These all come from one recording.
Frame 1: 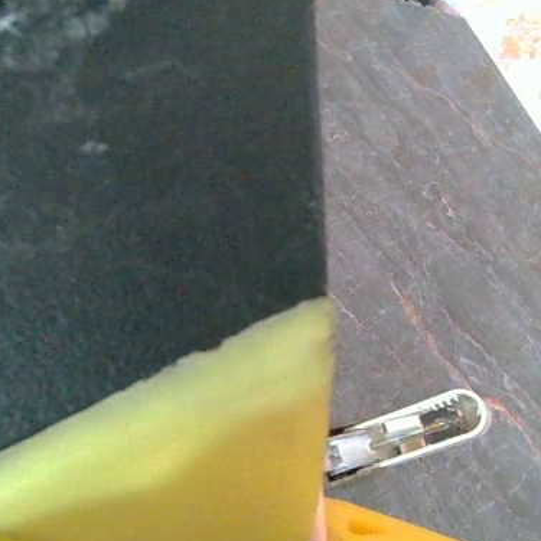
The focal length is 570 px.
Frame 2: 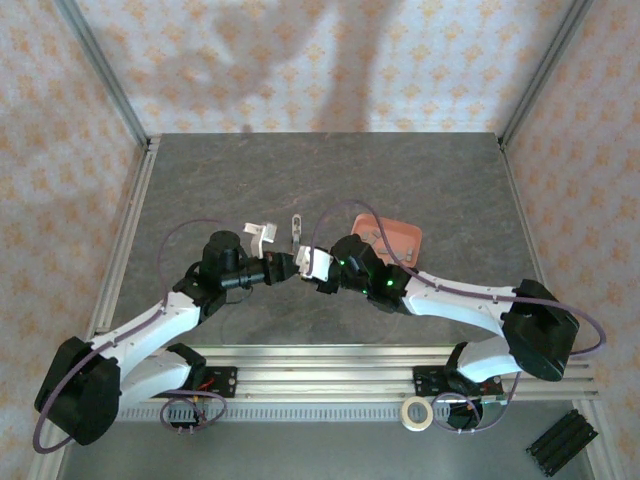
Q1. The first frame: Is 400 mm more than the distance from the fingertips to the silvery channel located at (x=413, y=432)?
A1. yes

